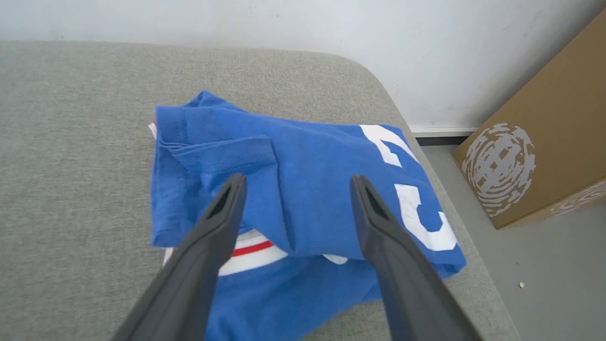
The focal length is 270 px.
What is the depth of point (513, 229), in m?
0.67
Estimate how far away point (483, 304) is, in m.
0.21
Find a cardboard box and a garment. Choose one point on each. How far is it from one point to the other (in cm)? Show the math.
Cardboard box: at (562, 143), depth ~ 51.8 cm
Garment: at (288, 181), depth ~ 18.2 cm
Gap across the image ~ 53.6 cm
Depth gap = 51.8 - 18.2 = 33.6 cm
Distance = sqrt(gap across the image**2 + depth gap**2) = sqrt(53.6**2 + 33.6**2) = 63.3 cm
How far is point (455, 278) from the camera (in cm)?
21.6
